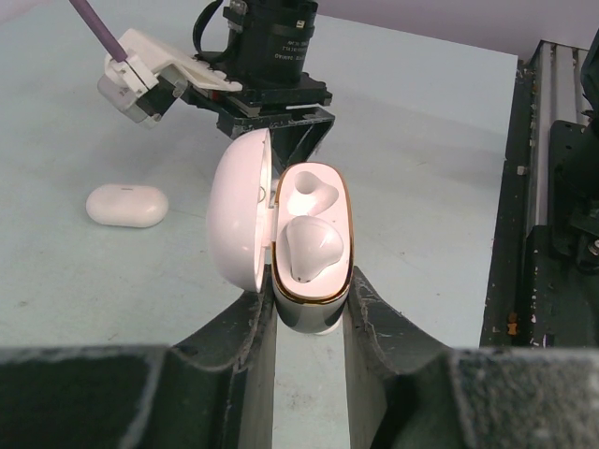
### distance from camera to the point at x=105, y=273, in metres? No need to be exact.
The camera is 0.32 metres from the point at x=105, y=273.

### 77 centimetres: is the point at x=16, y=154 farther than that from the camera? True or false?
false

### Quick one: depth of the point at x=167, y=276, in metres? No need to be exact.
0.32 metres, roughly.

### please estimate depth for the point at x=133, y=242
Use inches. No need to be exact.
Roughly 13 inches from the viewpoint.

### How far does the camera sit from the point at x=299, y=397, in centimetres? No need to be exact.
Looks like 26 centimetres.

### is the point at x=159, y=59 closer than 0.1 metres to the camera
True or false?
false

